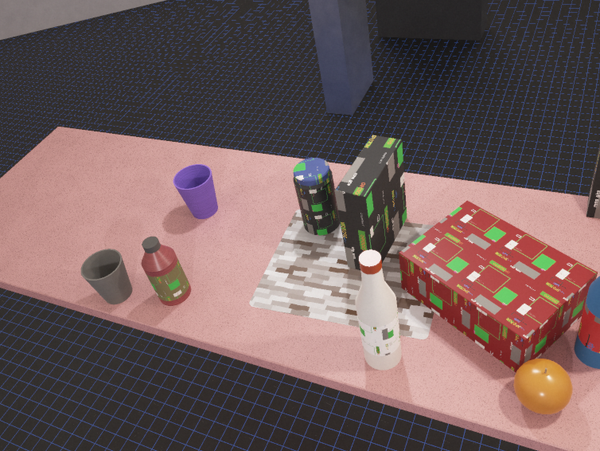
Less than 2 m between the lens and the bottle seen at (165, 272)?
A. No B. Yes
B.
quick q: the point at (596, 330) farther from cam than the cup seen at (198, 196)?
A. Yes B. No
B.
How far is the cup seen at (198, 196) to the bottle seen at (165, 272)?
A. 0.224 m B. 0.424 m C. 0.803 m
A.
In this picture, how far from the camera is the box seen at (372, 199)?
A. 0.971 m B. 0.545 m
A.
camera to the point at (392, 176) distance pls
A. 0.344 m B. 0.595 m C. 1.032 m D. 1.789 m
C.
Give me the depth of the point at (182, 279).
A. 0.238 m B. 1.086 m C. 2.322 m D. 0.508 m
B.
